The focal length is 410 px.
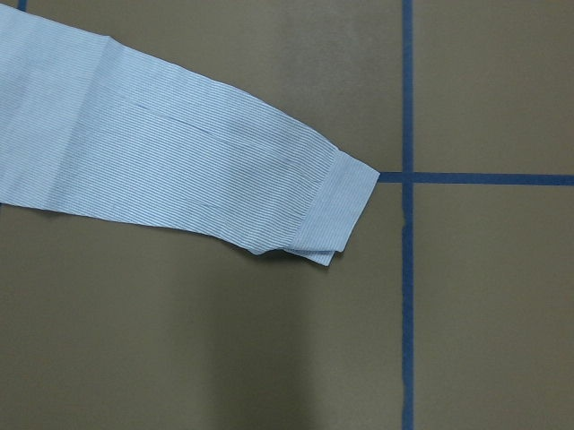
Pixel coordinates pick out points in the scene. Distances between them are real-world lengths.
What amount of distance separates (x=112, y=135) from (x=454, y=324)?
0.369 m

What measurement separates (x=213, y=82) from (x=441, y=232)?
0.261 m

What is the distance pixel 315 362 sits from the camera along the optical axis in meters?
0.371

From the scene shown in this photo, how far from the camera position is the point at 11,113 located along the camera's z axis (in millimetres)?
422

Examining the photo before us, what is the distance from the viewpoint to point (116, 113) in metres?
0.414

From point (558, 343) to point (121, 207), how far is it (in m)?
0.415

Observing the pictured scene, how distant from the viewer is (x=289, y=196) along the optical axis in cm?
38.7

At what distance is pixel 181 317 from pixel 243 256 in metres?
0.080

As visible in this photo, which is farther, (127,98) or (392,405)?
(127,98)

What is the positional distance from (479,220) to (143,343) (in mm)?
328

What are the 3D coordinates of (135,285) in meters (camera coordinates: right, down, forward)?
(-0.144, 0.068, 0.391)

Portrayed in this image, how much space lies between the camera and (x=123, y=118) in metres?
0.413

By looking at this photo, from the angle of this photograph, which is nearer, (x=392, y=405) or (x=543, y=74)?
(x=392, y=405)

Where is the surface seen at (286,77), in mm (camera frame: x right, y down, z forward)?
(-2, -134, 406)

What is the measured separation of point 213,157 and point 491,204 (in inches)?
10.29

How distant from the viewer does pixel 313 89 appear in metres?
0.402

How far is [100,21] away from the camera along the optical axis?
16.88 inches

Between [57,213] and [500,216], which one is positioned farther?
[57,213]

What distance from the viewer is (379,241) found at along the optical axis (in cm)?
38.0

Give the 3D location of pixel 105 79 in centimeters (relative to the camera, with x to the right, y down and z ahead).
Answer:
(-18.4, -13.6, 41.8)

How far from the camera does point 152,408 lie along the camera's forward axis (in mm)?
376
